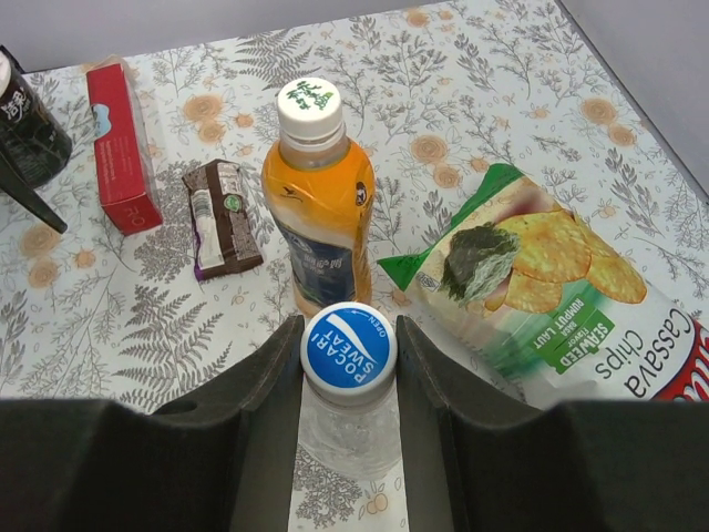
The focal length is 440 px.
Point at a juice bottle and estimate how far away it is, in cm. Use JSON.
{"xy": [318, 176], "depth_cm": 21.4}
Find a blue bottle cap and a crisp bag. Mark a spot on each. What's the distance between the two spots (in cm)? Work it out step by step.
Blue bottle cap: at (348, 344), depth ≈ 12.6 cm
Crisp bag: at (517, 279), depth ≈ 28.3 cm
Difference across the image ≈ 10.9 cm
Depth difference = 28.3 - 12.6 = 15.7 cm
Straight-line distance = √(difference across the image² + depth difference²) = √(10.9² + 15.7²) = 19.1 cm
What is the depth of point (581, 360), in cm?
27.0
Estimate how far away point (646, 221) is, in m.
0.419
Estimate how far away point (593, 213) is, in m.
0.424
